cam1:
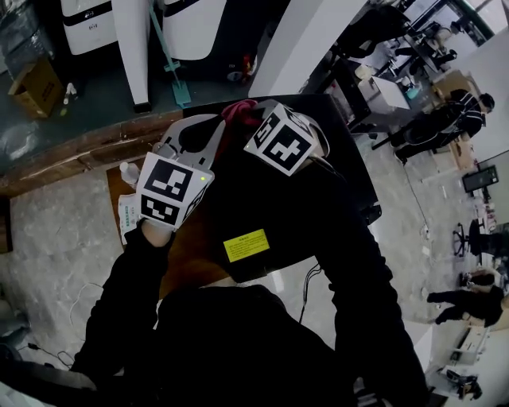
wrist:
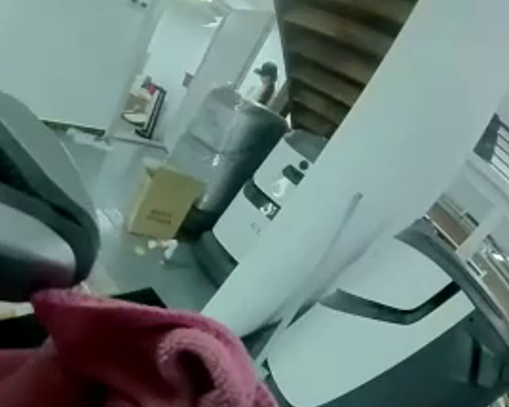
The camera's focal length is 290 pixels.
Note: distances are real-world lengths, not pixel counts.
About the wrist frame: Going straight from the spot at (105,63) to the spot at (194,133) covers 151 cm.
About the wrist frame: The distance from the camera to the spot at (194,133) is 222 cm.
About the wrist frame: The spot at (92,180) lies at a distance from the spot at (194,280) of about 128 cm.
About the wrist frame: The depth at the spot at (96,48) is 258 cm.
